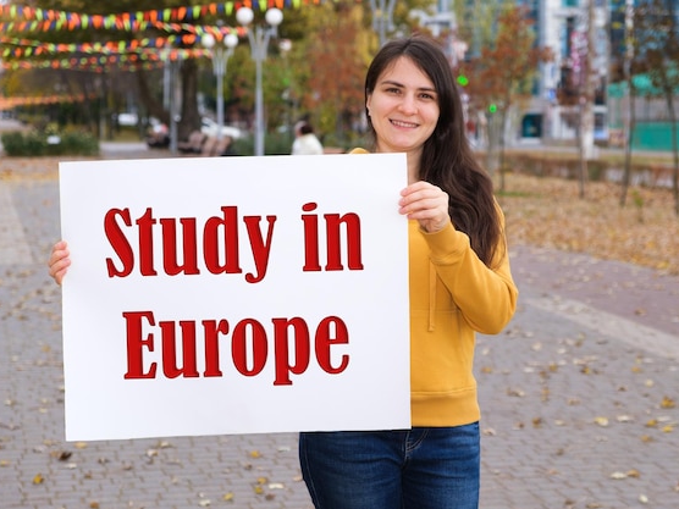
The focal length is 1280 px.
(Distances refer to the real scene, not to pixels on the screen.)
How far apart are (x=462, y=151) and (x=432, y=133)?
8cm

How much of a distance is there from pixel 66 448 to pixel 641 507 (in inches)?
124

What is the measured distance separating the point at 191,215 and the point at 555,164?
1529 inches

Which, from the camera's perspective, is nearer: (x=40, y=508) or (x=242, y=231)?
(x=242, y=231)

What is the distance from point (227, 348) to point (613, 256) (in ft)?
48.2

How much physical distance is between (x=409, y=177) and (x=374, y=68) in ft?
0.89

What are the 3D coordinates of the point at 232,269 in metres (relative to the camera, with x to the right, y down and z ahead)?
(-0.24, 0.03, 2.86)

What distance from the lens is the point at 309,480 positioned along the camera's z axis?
305 centimetres

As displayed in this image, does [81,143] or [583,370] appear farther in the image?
[81,143]

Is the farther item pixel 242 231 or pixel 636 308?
pixel 636 308

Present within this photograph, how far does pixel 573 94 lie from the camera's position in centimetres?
3613

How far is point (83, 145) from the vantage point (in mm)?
46576

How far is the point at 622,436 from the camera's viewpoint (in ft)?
23.9

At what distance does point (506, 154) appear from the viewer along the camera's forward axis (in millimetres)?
49158

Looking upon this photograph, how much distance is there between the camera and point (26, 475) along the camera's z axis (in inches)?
258

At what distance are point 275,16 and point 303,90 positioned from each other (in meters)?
26.7

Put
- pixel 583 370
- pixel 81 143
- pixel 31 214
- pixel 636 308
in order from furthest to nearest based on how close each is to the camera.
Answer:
1. pixel 81 143
2. pixel 31 214
3. pixel 636 308
4. pixel 583 370

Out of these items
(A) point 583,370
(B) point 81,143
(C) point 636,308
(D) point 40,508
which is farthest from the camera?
(B) point 81,143

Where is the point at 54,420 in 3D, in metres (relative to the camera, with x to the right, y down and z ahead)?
(-1.73, 1.01, 7.78)

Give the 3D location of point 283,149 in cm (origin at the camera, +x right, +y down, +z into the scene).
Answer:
(-179, -338, 4132)

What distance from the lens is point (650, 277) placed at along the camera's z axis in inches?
579

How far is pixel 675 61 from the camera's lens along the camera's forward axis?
25.2 m

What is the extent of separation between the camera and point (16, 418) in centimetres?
781
